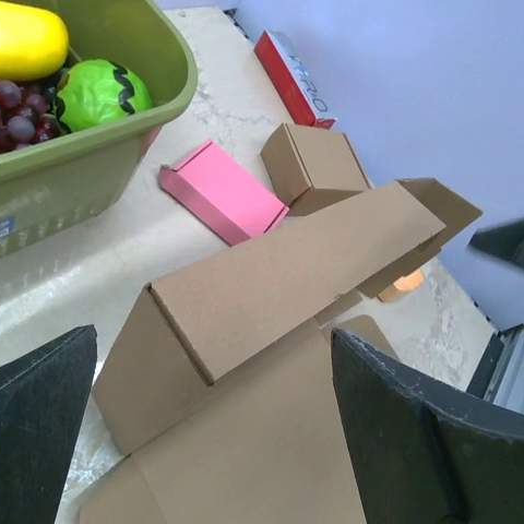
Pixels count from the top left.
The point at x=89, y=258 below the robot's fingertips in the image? No.
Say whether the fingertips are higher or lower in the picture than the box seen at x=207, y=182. Lower.
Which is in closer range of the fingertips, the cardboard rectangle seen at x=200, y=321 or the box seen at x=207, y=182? The cardboard rectangle.
